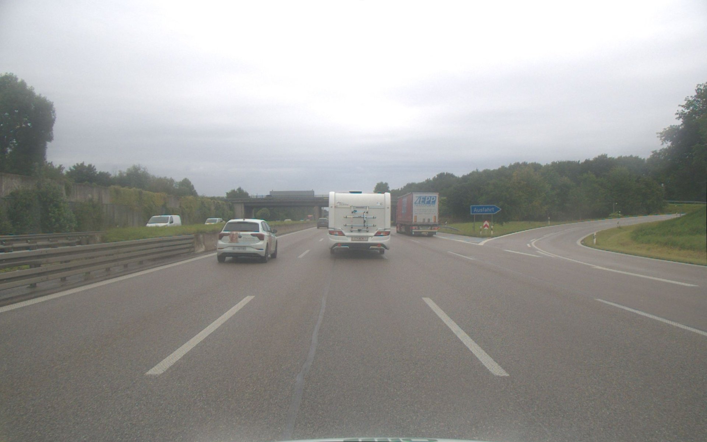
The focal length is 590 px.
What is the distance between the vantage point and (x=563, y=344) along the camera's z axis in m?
7.54

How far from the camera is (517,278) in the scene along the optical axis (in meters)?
16.0

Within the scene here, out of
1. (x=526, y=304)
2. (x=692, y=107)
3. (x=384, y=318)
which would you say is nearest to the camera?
(x=384, y=318)

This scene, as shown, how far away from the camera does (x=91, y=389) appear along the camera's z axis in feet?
17.4

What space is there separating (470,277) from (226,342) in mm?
9703

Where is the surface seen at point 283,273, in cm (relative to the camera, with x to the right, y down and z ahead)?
(-215, 152, 1695)

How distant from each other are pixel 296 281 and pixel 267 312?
4.49 m

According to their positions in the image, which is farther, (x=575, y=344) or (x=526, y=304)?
(x=526, y=304)

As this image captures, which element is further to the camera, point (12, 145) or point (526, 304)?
point (12, 145)

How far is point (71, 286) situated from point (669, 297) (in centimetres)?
1283

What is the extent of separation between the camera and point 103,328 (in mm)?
8087

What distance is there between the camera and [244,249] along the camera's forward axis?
1845cm

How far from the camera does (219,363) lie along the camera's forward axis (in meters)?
6.28

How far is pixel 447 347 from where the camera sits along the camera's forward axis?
7.30 meters

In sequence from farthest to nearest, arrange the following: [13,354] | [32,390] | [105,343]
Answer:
[105,343], [13,354], [32,390]

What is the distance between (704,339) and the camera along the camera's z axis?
8.03 metres

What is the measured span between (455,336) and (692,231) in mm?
39869

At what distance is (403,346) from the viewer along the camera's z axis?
23.9ft

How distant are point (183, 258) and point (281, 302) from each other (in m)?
12.9

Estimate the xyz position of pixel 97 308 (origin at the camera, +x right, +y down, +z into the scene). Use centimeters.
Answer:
(-441, 147, 1000)

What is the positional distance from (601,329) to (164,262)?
615 inches

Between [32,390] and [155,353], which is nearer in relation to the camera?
[32,390]

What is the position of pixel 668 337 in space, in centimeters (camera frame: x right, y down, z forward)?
(415, 154, 798)
